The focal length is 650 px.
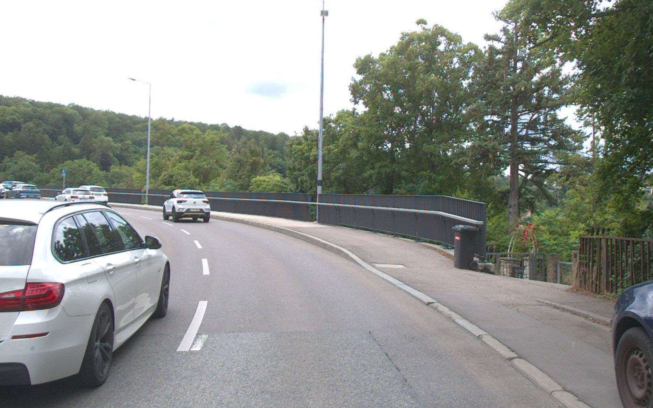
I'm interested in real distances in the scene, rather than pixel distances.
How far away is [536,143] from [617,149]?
18286mm

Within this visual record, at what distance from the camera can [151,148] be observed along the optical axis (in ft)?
188

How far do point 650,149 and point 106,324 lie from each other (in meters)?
7.44

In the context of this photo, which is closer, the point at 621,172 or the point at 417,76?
the point at 621,172

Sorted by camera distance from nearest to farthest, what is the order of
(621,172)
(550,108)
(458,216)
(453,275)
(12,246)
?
(12,246) < (621,172) < (453,275) < (458,216) < (550,108)

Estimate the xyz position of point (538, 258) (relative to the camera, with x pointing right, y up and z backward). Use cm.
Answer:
(708, -173, -2146)

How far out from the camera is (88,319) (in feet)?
16.2

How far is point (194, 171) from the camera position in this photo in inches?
2554

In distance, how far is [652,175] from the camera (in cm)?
1069

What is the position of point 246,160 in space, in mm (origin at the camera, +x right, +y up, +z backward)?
(-6091, 3180, -49596)

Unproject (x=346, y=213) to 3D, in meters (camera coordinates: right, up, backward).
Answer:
(0.81, -0.37, -26.49)

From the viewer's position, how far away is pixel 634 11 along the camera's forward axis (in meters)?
6.92

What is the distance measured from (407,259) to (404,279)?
3411 mm

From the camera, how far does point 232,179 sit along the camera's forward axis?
50683mm

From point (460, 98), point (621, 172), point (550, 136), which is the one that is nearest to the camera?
point (621, 172)

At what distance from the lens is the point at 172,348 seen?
21.8ft

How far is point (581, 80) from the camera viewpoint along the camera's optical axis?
8139 millimetres

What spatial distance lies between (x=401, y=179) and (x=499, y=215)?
18.3ft

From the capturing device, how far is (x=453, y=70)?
93.3 feet

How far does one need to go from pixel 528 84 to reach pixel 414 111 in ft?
18.9

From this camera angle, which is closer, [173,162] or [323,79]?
[323,79]

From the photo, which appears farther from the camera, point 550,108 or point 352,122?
point 352,122

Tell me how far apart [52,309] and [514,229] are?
2320cm
